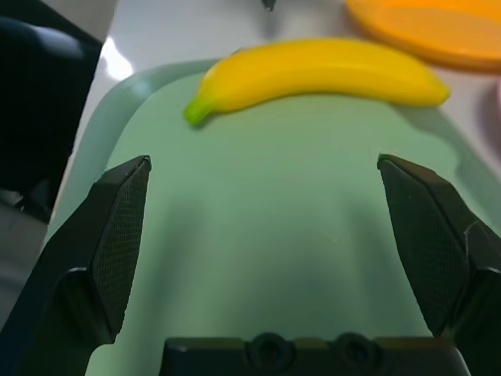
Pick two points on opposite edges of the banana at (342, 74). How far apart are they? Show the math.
Real size ≈ 14.3 cm
Opposite edges: (199, 85), (428, 68)
Apparent size = √((428 - 199)² + (85 - 68)²) = 230 px
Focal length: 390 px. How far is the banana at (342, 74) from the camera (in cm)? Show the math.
Distance = focal length × real size / apparent size = 390 × 14.3 / 230 = 24.2 cm
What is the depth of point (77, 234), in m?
0.085
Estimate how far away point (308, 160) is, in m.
0.208
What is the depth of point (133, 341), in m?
0.137
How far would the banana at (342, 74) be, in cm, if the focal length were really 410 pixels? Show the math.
Distance = focal length × real size / apparent size = 410 × 14.3 / 230 = 25.5 cm
